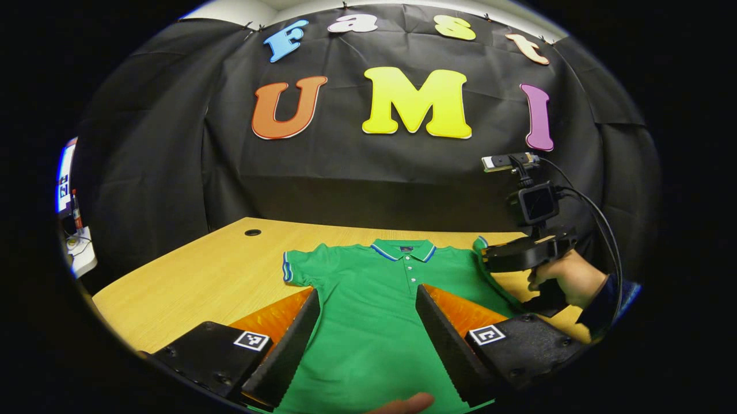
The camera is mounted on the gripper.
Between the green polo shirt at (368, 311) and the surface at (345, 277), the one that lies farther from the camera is the surface at (345, 277).
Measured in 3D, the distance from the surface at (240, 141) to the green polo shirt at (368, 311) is 73.9cm.
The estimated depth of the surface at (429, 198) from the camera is 54.4cm.
